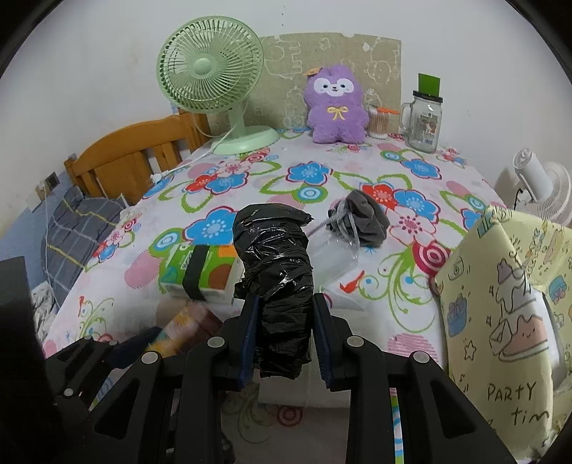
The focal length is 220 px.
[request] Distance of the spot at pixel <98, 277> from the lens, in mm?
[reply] 226 millimeters.
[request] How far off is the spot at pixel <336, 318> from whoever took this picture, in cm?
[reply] I'd say 9.6 centimeters.
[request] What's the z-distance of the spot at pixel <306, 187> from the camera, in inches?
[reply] Somewhere near 12.4 inches.
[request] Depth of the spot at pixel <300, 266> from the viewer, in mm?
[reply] Its depth is about 125 millimeters.
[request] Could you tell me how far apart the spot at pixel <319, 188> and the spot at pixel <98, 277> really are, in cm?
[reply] I'd say 34.6 centimeters.
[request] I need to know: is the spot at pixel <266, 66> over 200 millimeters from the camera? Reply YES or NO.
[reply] YES
